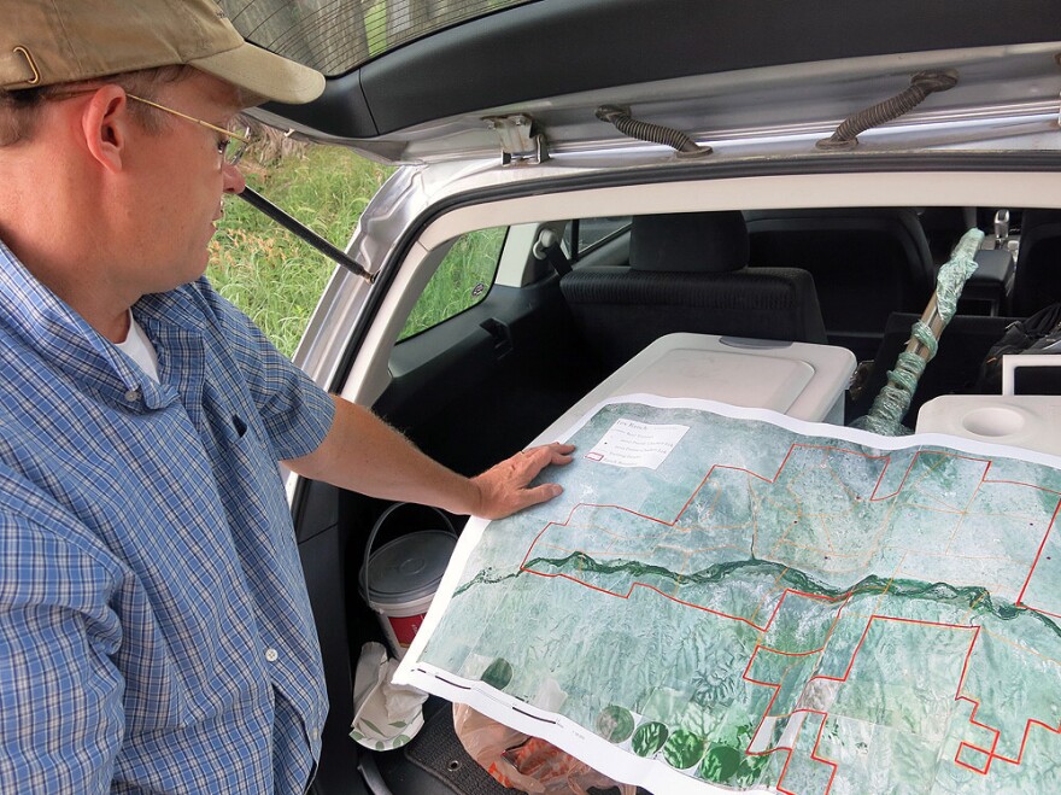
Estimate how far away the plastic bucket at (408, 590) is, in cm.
147.9
